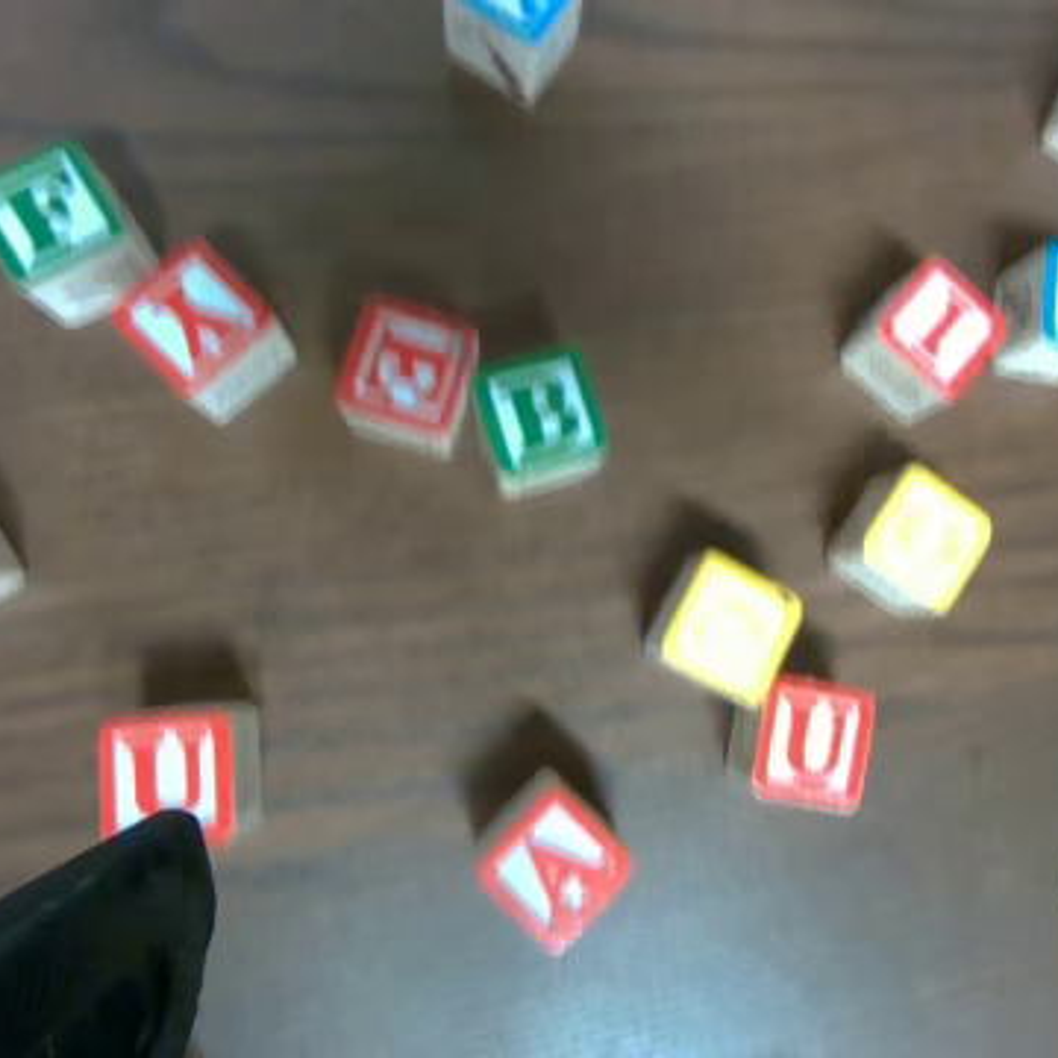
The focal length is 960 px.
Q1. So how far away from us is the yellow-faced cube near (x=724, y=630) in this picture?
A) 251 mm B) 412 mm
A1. A

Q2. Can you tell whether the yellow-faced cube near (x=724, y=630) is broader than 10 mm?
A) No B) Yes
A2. B

